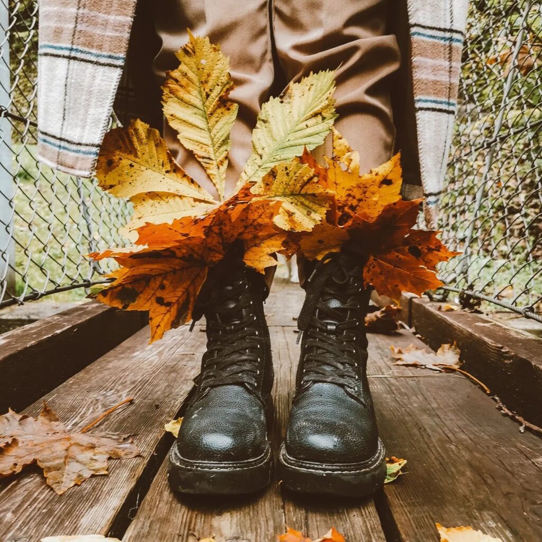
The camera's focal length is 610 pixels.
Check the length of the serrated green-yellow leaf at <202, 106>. 18.4 centimeters end to end.
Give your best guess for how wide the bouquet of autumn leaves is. 37.0 centimeters, roughly.
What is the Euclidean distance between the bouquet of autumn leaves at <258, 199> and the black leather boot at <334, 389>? Looks like 21.7 centimeters.
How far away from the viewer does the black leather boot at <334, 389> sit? About 65.0 centimeters from the camera.
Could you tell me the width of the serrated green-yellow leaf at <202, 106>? The serrated green-yellow leaf at <202, 106>: about 8.1 centimeters.
